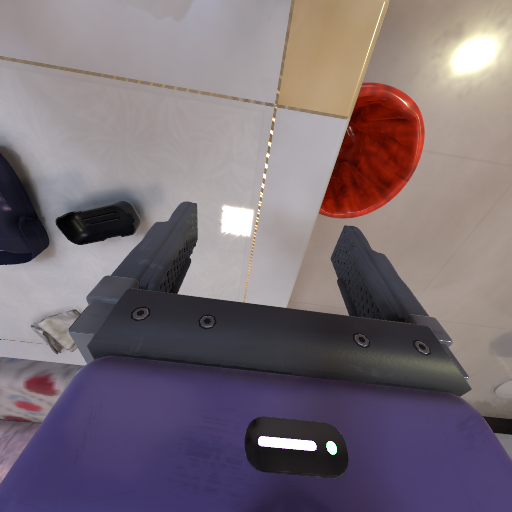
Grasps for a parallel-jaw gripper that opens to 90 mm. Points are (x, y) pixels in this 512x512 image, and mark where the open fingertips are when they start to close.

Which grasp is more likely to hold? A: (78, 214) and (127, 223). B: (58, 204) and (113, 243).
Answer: B

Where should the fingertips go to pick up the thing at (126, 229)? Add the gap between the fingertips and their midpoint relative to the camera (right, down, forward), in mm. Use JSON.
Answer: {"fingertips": [[88, 197], [117, 238]], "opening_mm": 73, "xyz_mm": [-238, -57, 352]}

